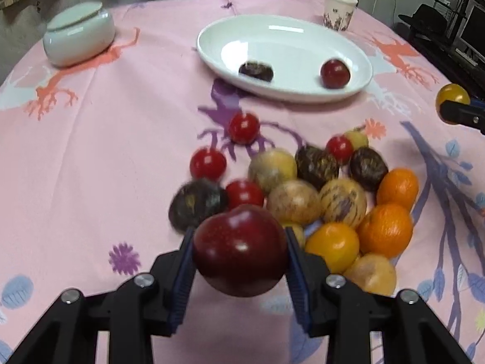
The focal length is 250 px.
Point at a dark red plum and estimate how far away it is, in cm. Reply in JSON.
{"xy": [240, 250], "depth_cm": 9.0}
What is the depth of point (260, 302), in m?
0.16
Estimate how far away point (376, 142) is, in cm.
26.2
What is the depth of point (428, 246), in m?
0.18
